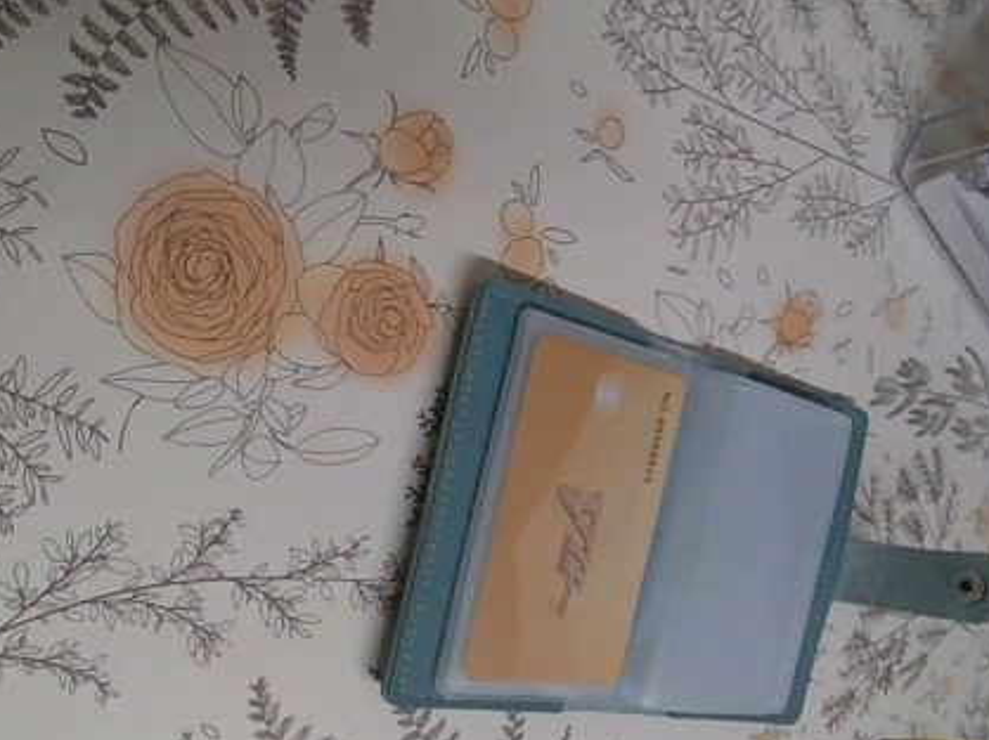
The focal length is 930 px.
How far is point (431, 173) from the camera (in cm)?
21.4
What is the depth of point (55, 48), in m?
0.17
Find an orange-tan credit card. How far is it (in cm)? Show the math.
Pixel: (597, 419)
Edges: (536, 681), (612, 352)
Size in pixels = √((612 - 536)² + (681 - 352)²) = 338 px
True size ≈ 8.5 cm
Distance from the camera = focal length · true size / size in pixels = 930 · 8.5 / 338 = 23.4 cm
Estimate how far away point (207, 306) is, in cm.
19.3
